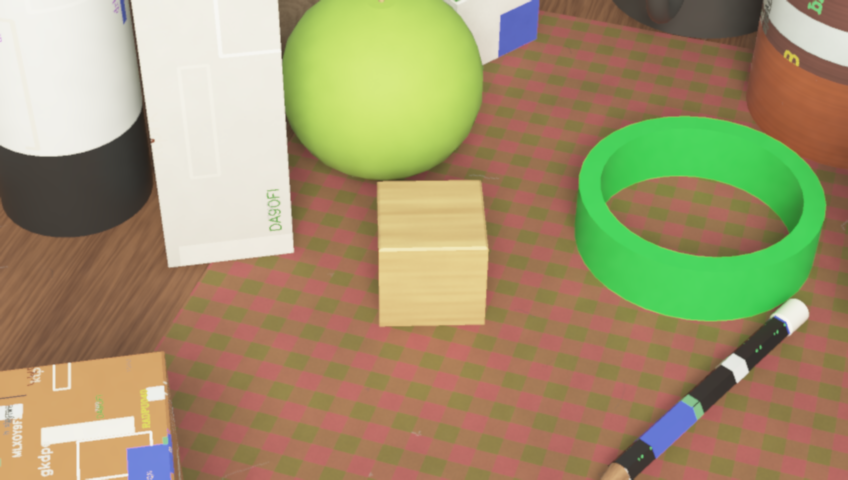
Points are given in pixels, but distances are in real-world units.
A straight line from the spot at pixel (220, 101) to the spot at pixel (687, 312) would be 183mm long.
The distance from the camera to the block near (431, 253) is 510mm.
In this photo, of the spot at pixel (464, 12) and the spot at pixel (772, 393), the more distant one is the spot at pixel (464, 12).
From where the picture was taken, the spot at pixel (73, 69) is about 522mm away.
Looking through the camera, the spot at pixel (220, 101) is about 510mm away.
The range from the camera to the spot at pixel (138, 186) is 575mm.
Seen from the camera, the spot at pixel (600, 391) lies at a depth of 511mm.
